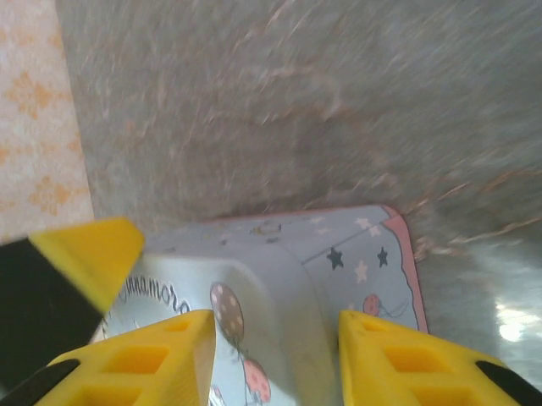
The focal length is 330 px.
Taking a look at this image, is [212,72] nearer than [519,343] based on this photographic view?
No

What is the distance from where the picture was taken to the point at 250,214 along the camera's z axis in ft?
0.65

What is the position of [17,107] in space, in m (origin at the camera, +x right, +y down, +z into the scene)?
(-0.341, -0.123, 0.435)

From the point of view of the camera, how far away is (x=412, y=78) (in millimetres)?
115

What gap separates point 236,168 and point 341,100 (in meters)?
0.08

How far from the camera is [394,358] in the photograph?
0.234 ft

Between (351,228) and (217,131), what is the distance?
12.5 cm

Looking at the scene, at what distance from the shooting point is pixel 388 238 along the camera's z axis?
0.12m

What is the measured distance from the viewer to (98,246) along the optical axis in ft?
0.39

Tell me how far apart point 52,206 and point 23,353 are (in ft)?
1.53

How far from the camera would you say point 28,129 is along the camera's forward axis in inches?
17.59

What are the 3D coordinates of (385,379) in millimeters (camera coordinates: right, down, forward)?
(20, 32, 59)

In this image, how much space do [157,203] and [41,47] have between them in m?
0.33

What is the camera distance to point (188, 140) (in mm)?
233

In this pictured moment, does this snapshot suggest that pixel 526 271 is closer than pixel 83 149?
Yes

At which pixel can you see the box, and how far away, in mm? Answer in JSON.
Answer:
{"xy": [279, 280], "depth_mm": 81}

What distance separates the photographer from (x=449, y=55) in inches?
4.14

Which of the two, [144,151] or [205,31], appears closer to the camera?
[205,31]
